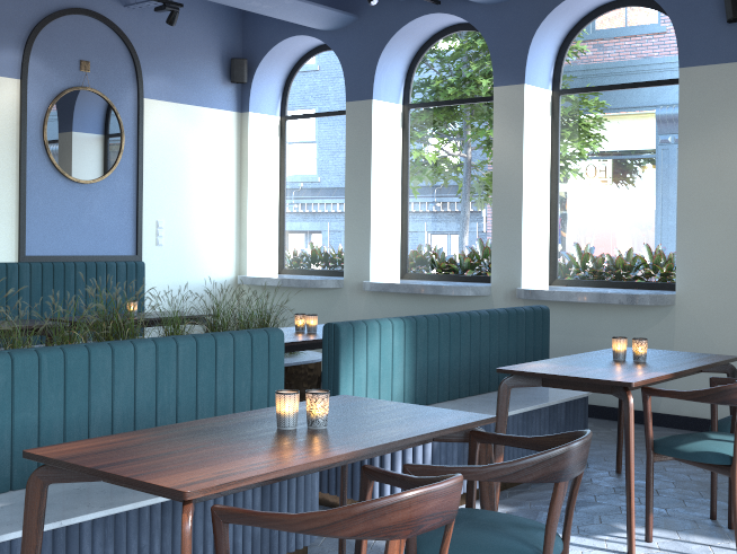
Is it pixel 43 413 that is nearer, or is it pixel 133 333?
pixel 43 413

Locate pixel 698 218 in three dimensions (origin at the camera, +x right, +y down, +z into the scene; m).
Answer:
(2.42, -0.43, 7.41)

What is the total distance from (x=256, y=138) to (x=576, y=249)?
3.64 metres

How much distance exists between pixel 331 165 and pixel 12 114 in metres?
3.27

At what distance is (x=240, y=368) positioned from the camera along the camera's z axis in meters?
4.44

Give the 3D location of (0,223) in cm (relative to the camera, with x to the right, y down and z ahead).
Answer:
(-304, -44, 816)

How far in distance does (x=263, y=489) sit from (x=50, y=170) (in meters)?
5.37

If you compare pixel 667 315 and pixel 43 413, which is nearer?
pixel 43 413

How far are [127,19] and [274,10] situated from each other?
4.73ft

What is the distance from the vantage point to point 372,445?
9.81ft

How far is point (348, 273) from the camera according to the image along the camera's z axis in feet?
31.0

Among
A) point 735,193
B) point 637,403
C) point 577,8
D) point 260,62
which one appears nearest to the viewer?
point 735,193

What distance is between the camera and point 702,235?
739 cm

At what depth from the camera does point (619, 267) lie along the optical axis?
8.32 m

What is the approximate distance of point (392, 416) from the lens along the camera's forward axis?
3478 mm

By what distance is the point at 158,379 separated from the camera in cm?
407

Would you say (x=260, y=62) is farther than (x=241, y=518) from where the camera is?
Yes

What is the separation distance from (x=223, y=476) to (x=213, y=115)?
7822 millimetres

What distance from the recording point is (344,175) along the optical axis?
33.2 ft

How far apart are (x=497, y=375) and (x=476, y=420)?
2.79 m

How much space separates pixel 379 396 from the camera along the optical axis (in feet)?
17.3

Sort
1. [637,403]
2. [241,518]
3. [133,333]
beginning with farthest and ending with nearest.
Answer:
1. [637,403]
2. [133,333]
3. [241,518]

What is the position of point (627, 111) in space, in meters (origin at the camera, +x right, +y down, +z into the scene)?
(2.13, -1.36, 8.25)
